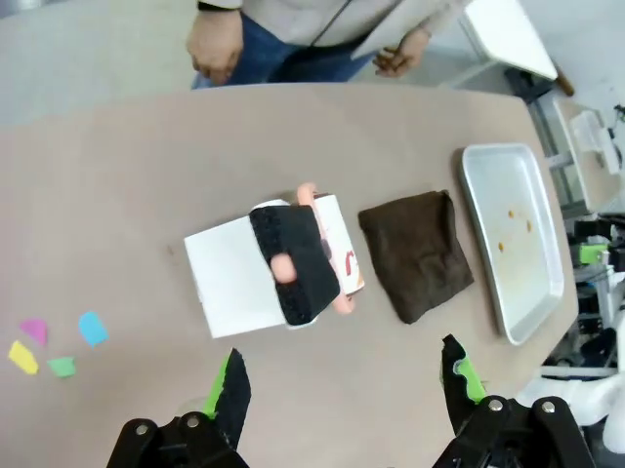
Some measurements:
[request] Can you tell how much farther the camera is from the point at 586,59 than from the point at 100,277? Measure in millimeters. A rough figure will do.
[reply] 2209 millimeters
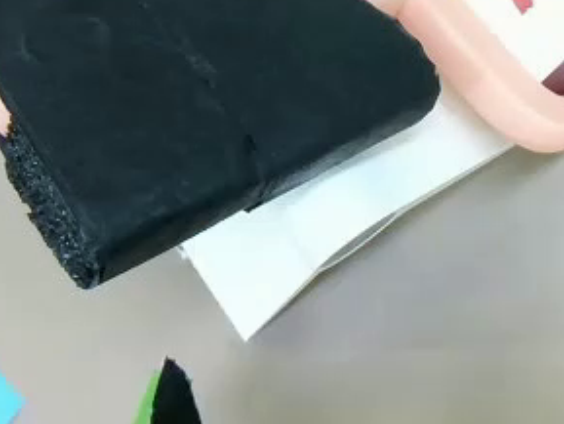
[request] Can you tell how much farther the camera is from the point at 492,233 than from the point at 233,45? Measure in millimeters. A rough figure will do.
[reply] 105 millimeters
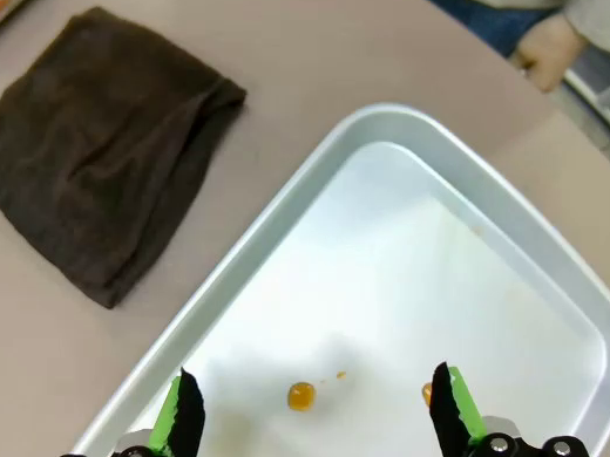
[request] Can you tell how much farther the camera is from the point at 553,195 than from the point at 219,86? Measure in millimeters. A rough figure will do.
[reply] 48 millimeters
